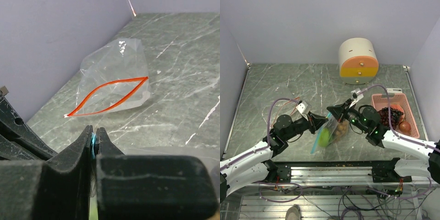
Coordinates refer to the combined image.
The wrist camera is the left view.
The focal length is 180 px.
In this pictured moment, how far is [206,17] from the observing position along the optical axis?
0.556 meters

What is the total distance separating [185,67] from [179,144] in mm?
220

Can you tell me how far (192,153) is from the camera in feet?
1.115

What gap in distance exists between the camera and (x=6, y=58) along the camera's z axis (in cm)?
57.3

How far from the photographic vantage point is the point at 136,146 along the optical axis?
1.312 feet

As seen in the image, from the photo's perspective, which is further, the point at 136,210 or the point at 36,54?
the point at 36,54

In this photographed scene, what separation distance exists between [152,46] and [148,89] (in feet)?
0.708

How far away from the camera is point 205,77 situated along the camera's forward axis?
42.7 cm

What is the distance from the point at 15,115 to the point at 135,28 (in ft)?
2.192

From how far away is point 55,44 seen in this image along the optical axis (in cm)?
65.3

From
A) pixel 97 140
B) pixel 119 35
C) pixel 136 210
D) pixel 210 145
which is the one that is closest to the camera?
pixel 136 210

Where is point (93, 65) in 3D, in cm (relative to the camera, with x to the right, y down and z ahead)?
(-5.1, -13.6, 54.5)

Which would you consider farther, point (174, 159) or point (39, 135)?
point (39, 135)

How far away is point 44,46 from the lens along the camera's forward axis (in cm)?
63.4

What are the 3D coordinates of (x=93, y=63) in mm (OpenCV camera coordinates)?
(-51, -143, 545)

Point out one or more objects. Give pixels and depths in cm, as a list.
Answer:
- orange-red zip (113, 87): 47.8 cm

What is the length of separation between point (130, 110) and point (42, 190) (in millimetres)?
445

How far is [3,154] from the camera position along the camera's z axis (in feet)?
0.486
